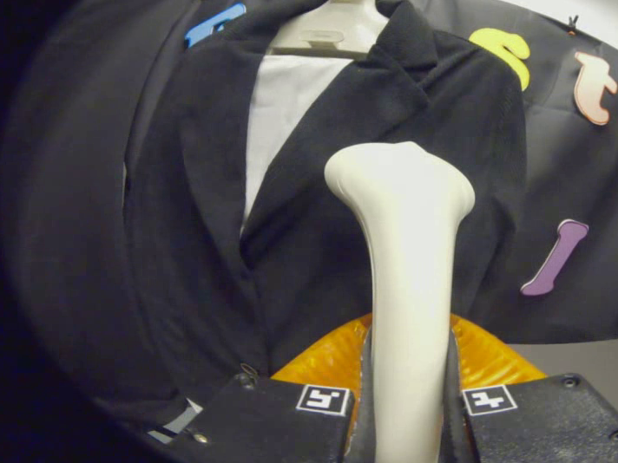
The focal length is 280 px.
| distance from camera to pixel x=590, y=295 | 53.5 cm. |
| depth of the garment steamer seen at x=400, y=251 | 10.8 cm. |
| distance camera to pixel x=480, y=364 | 8.0 cm. |
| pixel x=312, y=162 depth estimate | 20.2 cm. |
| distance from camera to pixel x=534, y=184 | 52.1 cm. |
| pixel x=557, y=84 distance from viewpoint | 43.3 cm. |
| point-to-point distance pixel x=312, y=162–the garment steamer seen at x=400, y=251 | 11.9 cm. |
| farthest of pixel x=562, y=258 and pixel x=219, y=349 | Pixel x=562, y=258. |
